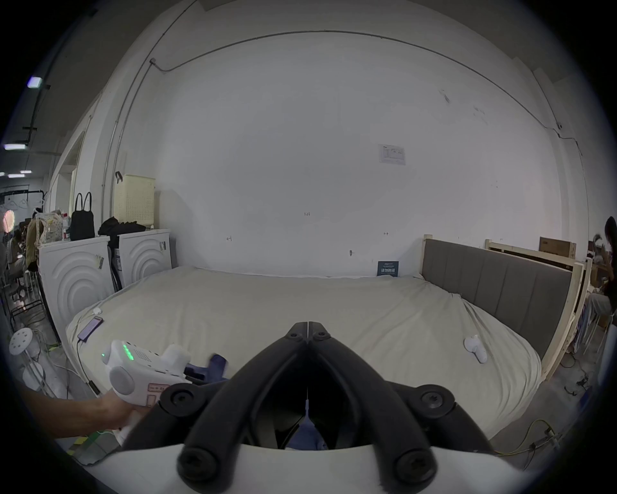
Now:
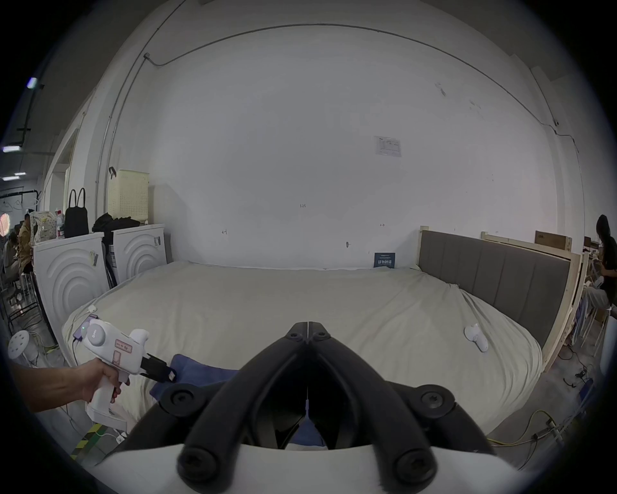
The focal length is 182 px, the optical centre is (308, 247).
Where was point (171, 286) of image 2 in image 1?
[176, 291]
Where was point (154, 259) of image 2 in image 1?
[159, 264]
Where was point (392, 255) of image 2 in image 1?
[396, 263]
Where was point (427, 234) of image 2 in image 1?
[431, 242]
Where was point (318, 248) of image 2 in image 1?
[322, 256]
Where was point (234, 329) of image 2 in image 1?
[237, 336]
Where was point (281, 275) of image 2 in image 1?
[285, 282]
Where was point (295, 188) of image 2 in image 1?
[299, 197]
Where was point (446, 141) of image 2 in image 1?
[450, 148]
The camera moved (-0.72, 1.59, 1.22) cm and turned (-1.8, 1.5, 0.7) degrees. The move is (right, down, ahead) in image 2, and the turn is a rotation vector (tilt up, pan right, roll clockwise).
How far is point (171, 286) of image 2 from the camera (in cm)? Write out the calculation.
Match in image 1: (176, 291)
Lens distortion: too large to triangulate
Depth ≈ 81.1 cm
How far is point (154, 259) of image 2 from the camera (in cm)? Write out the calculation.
Match in image 1: (159, 264)
Lens distortion: too large to triangulate
Depth ≈ 116.9 cm
